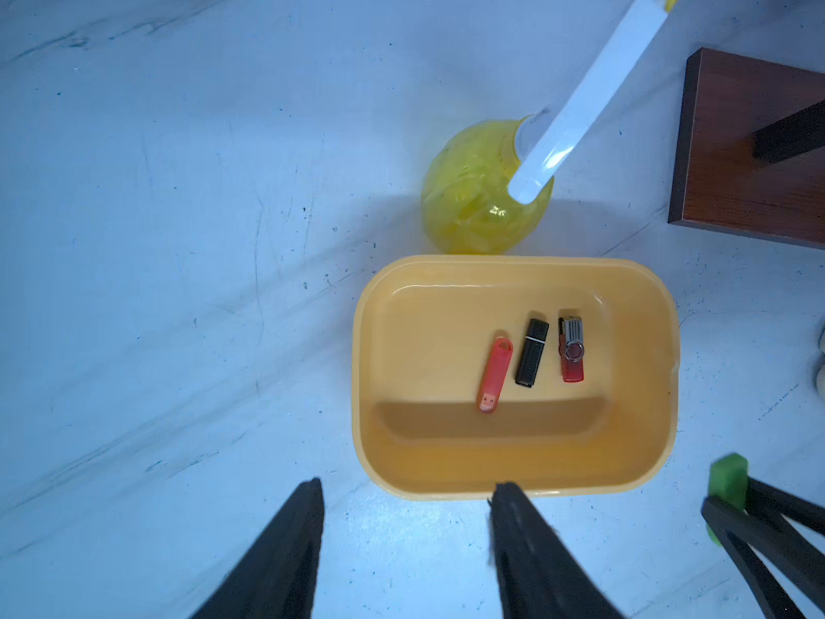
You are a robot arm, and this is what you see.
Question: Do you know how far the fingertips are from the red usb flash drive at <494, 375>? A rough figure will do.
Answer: 0.22 m.

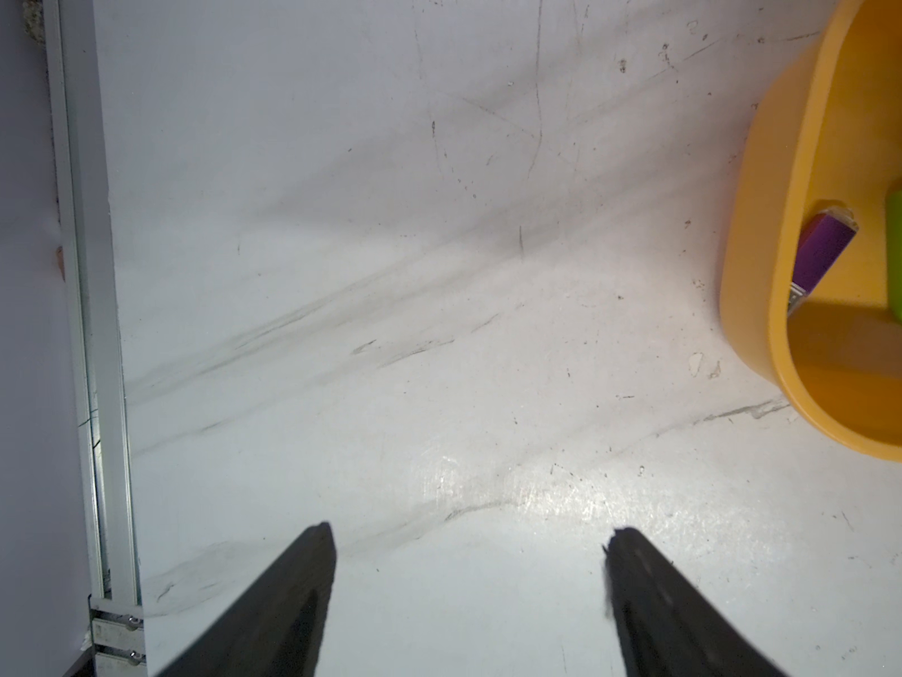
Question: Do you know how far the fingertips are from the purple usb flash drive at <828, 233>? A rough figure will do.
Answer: 0.20 m.

